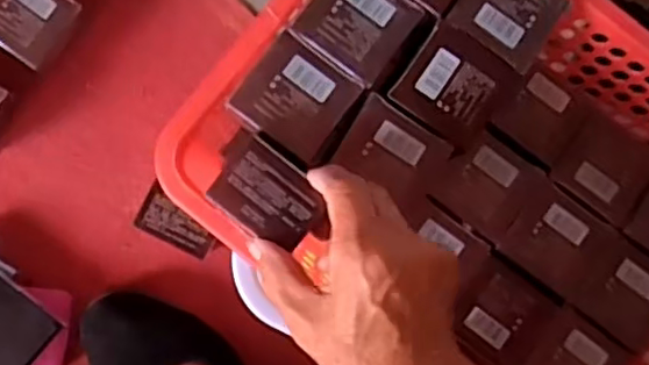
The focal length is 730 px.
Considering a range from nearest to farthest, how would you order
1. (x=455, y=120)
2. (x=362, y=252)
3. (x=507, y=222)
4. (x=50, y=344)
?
(x=362, y=252), (x=455, y=120), (x=507, y=222), (x=50, y=344)

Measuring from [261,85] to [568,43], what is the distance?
0.678ft

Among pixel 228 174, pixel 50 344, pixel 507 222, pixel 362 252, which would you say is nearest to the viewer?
pixel 362 252

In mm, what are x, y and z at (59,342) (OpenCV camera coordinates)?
(-190, 115, 508)

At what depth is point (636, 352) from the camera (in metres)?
0.45

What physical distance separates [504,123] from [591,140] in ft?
0.17

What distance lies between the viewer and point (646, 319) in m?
0.45

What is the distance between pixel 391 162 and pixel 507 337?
133 millimetres

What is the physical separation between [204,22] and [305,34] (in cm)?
17.1

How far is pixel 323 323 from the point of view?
329 millimetres

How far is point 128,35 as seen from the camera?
530mm

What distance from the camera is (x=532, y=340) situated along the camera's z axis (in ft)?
1.44

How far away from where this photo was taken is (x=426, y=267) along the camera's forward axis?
0.33 metres

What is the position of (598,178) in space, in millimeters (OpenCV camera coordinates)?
(164, -2, 451)

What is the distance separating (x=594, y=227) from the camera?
1.468 ft

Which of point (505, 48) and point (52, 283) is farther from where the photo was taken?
point (52, 283)

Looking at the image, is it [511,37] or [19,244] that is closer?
[511,37]

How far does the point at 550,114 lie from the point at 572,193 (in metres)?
0.05

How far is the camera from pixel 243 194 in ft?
1.19

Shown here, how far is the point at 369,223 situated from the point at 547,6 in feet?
0.59

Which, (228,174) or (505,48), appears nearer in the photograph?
(228,174)

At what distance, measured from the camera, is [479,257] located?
0.43 m

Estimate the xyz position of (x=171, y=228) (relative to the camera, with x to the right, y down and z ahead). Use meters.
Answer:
(-0.102, 0.031, 0.477)
